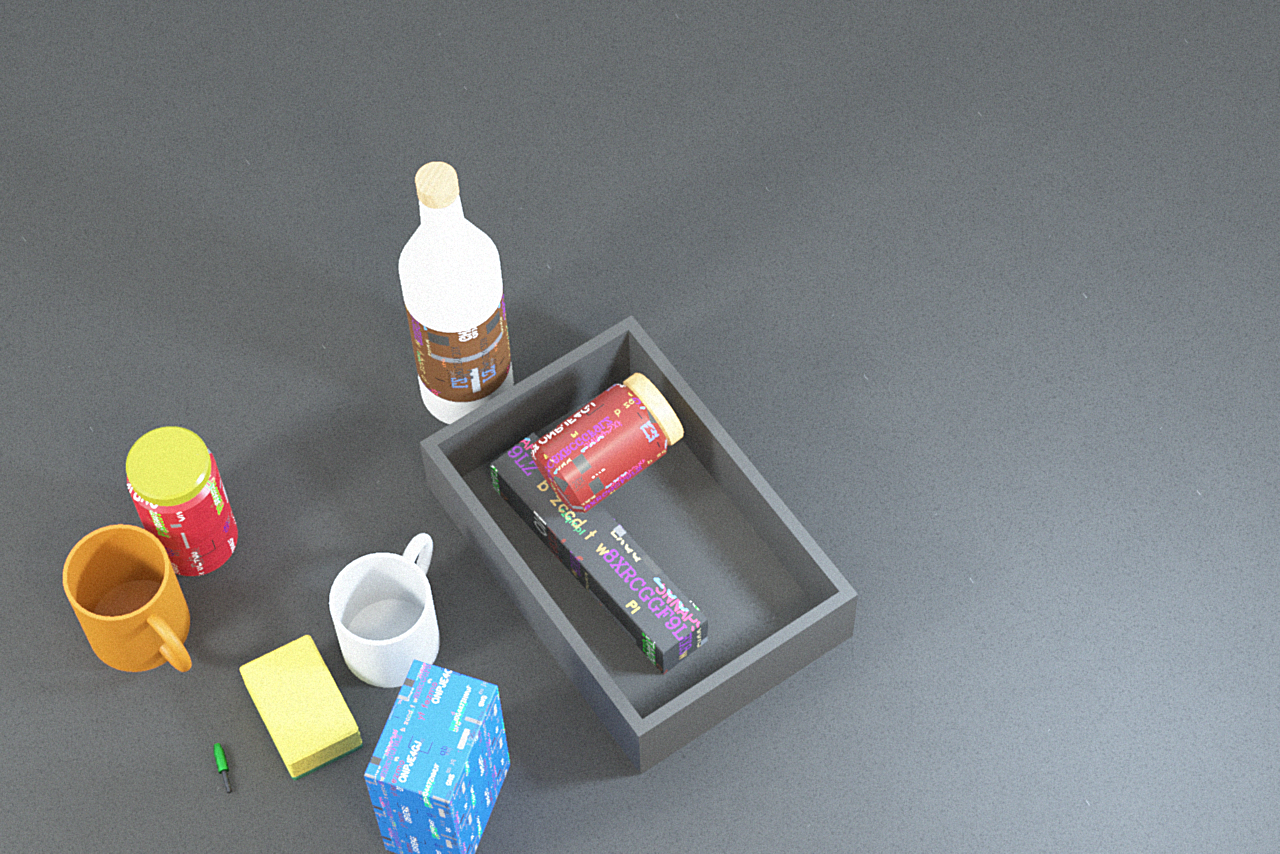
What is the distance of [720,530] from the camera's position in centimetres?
212.9

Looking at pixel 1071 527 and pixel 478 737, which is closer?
pixel 478 737

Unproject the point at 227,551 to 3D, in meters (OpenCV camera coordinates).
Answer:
(-0.324, 0.098, 2.113)

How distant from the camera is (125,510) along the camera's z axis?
2151 mm

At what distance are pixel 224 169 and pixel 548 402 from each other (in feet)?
1.255

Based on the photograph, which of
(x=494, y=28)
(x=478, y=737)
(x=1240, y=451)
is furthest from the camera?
(x=494, y=28)

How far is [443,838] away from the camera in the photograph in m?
1.937

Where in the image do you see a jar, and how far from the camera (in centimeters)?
(606, 443), 204.3 centimeters

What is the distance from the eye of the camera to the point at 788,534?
2058mm

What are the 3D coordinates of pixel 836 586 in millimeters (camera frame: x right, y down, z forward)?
(148, 120, 2024)

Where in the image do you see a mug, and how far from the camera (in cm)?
[122, 588], 211.3 cm

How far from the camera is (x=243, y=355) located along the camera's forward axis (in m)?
2.218

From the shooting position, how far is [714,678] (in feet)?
6.529

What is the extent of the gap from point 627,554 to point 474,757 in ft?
0.798

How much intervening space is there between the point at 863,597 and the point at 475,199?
49.0cm

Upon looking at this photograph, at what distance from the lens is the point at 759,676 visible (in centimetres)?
202.8

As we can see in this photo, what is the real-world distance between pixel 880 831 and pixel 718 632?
20.1 cm

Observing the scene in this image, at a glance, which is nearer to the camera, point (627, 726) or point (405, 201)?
point (627, 726)

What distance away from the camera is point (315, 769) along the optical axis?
6.683 feet
